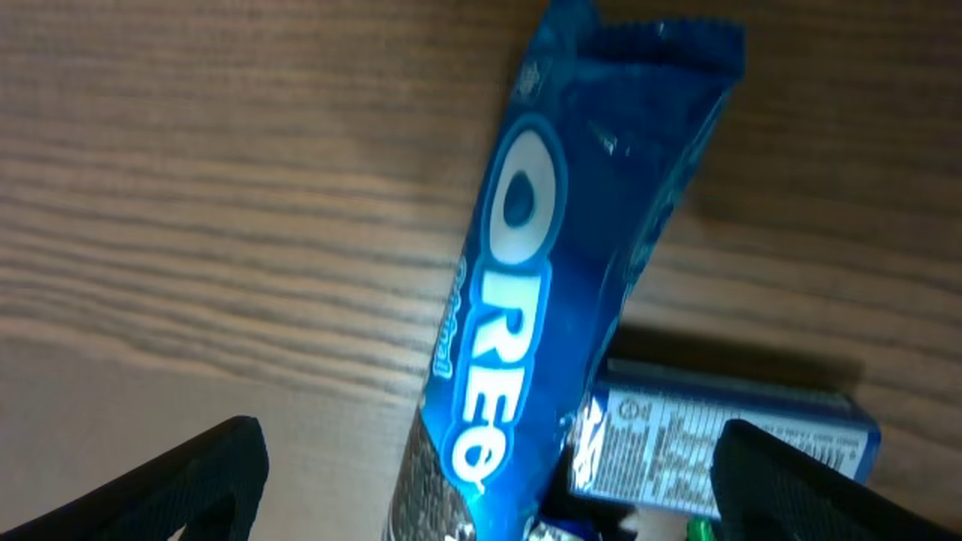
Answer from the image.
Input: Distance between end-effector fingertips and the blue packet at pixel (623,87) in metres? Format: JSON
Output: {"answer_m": 0.078}
